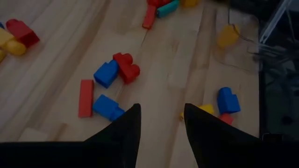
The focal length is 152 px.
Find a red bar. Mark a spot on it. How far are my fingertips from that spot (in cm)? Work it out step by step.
Where the fingertips would meet: at (164, 111), depth ≈ 11.0 cm
Red bar: at (85, 97), depth ≈ 29.7 cm
Ahead = object depth − fingertip depth = 29.7 − 11.0 = 18.7 cm
Right of the fingertips ≈ -13.8 cm
Down from the fingertips ≈ 0.5 cm
Straight-line distance = √(ahead² + right² + down²) = √(18.7² + (-13.8)² + 0.5²) = 23.2 cm
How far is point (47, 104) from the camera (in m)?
0.293
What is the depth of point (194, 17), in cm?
46.0
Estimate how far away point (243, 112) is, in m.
0.366
